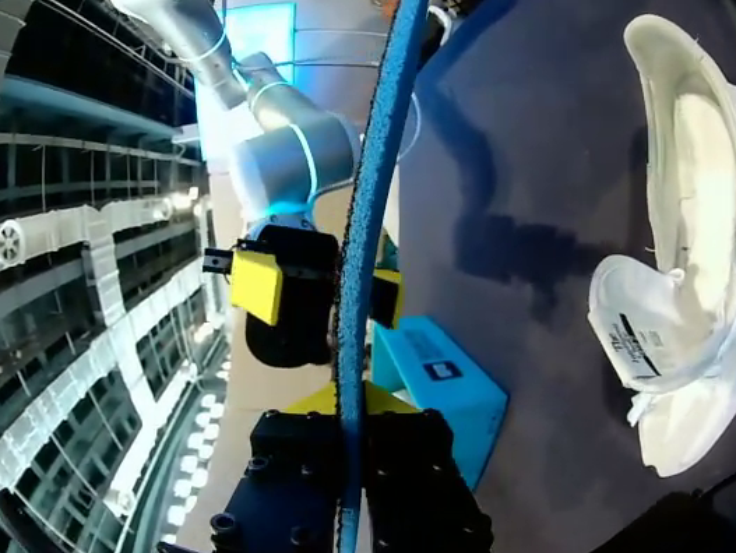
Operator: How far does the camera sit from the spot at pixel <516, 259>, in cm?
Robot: 37.9 centimeters
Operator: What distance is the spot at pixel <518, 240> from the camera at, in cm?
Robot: 36.9 centimeters
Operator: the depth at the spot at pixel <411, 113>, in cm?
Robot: 75.3 centimeters
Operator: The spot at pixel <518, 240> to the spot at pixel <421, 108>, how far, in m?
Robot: 0.500 meters
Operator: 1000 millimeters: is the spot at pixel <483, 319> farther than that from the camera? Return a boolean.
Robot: false
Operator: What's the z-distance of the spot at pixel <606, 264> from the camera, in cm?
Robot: 9.6 centimeters
